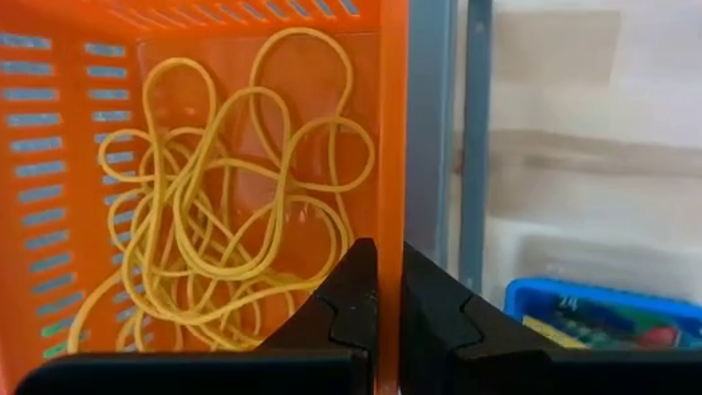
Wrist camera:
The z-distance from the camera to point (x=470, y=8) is 0.28 m.
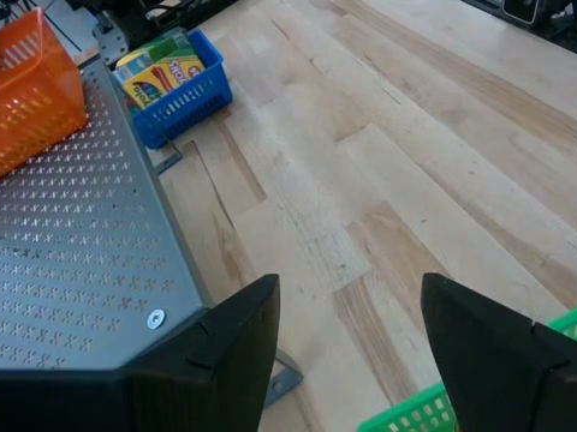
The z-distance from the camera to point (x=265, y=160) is 0.42 m.
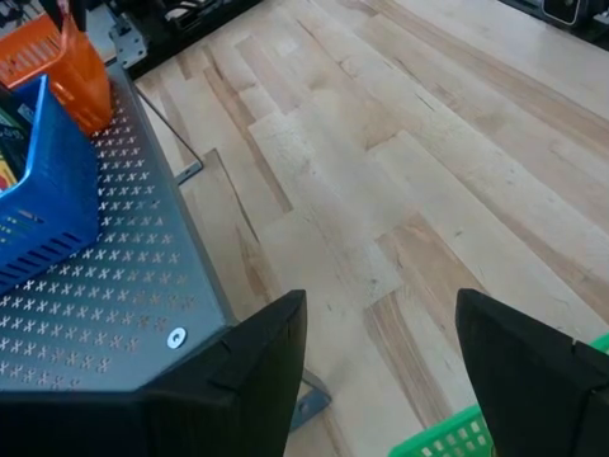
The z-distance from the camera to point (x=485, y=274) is 0.28 m.
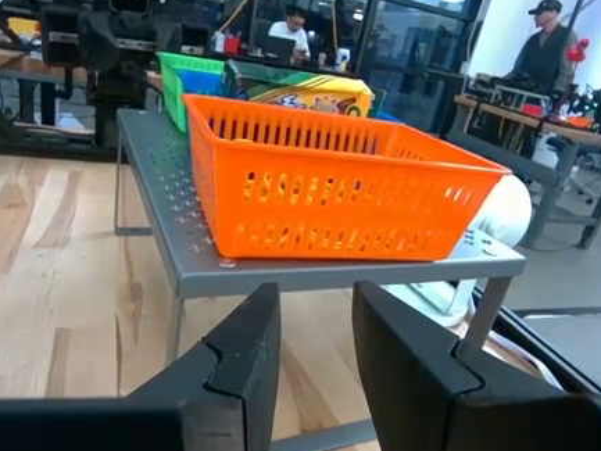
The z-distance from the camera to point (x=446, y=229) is 0.25 m.
